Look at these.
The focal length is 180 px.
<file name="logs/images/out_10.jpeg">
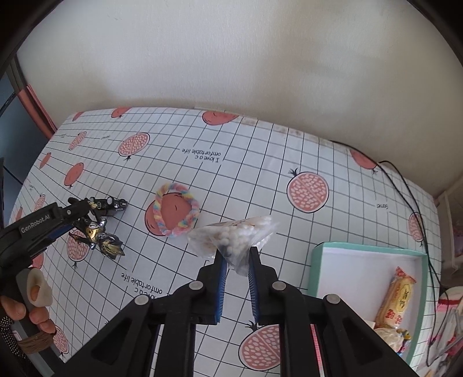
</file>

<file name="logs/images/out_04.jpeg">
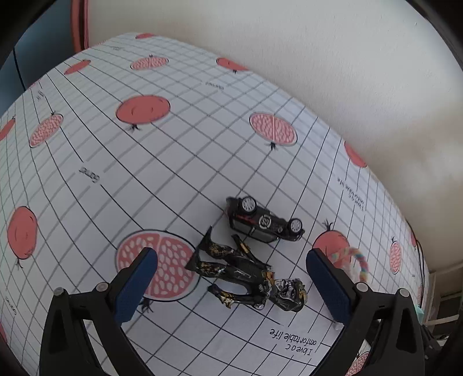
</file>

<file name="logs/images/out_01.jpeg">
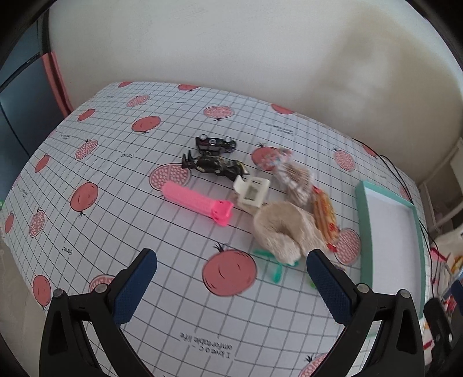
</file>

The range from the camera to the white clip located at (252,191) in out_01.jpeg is 26.0cm.
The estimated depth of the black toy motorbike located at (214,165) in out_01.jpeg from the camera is 27.5cm.
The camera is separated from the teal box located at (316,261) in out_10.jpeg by 18.2cm.
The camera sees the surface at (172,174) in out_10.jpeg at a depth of 25.8cm.
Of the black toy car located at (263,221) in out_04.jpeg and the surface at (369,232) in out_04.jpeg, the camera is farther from the surface at (369,232) in out_04.jpeg.
